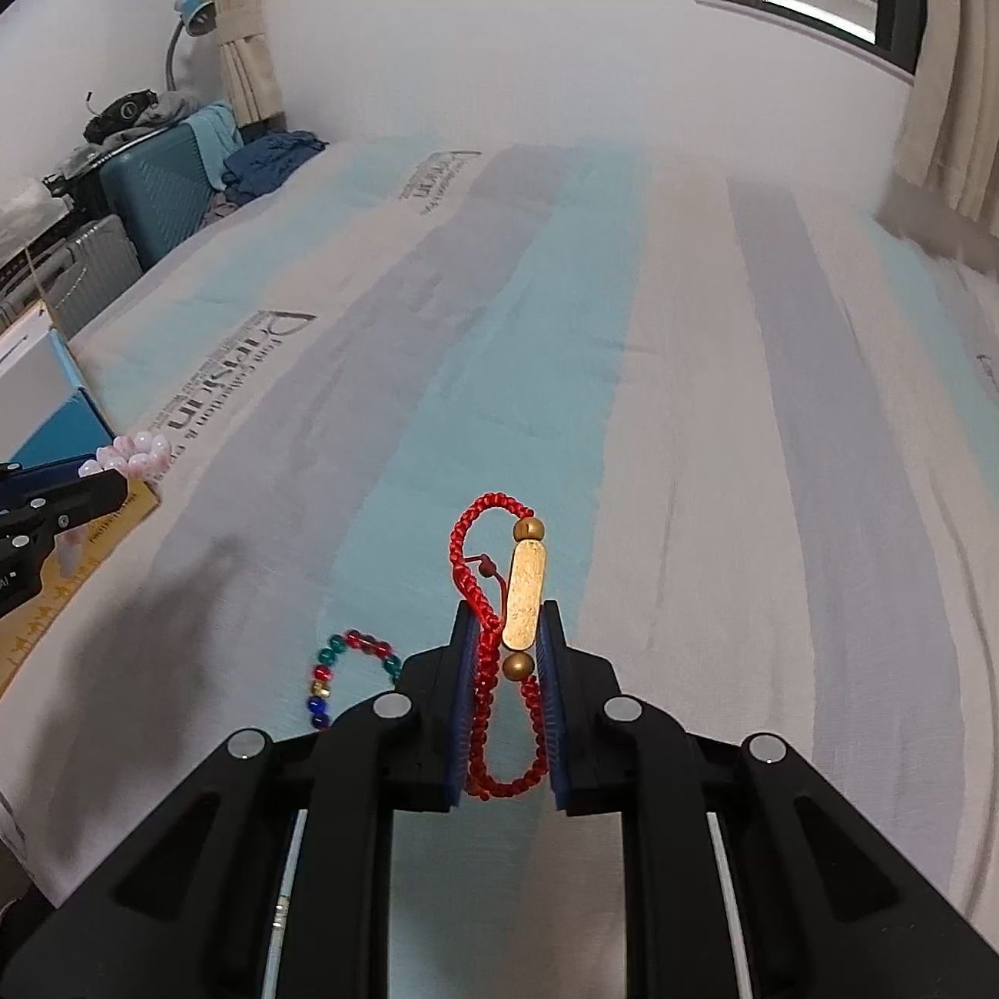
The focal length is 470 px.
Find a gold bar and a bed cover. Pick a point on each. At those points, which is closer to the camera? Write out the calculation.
Gold bar: pixel (527, 570), depth ≈ 12.0 cm
Bed cover: pixel (813, 466), depth ≈ 32.8 cm
Depths: 12.0 < 32.8
Closer to the camera: gold bar
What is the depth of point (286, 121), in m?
0.818
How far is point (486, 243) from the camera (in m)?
0.556
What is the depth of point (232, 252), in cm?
60.1
